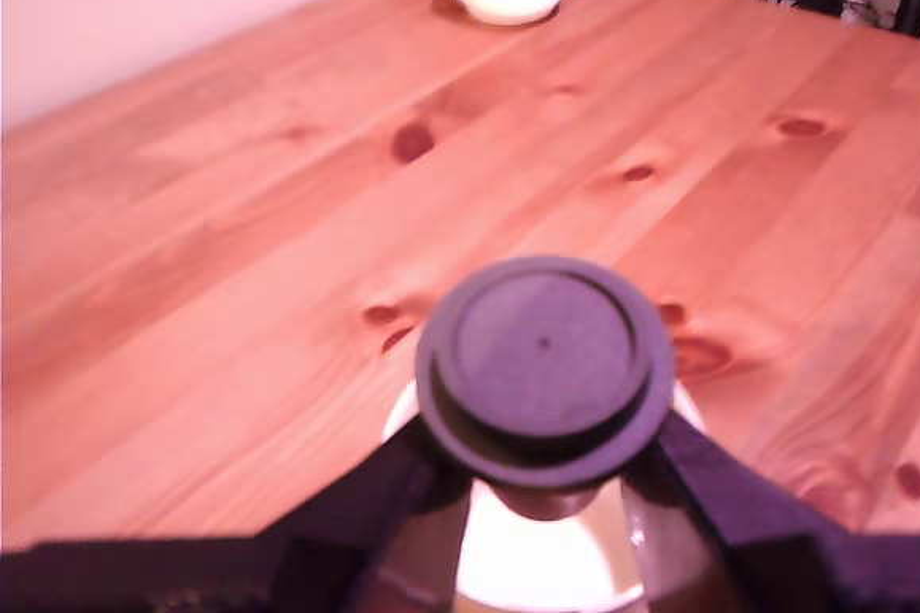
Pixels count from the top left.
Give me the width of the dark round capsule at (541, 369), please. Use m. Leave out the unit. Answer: 0.035
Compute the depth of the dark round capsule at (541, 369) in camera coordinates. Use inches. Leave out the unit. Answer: 3.7
